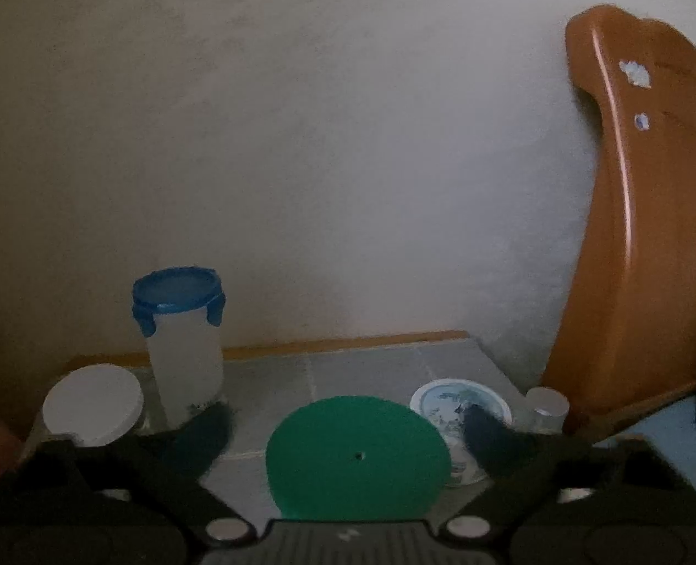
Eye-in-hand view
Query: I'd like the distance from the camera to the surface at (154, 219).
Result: Roughly 435mm.
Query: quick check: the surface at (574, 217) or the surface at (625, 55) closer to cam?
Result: That's the surface at (625, 55).
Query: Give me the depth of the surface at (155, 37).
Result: It's 354mm away.
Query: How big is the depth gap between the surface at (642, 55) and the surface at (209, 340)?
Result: About 72mm.
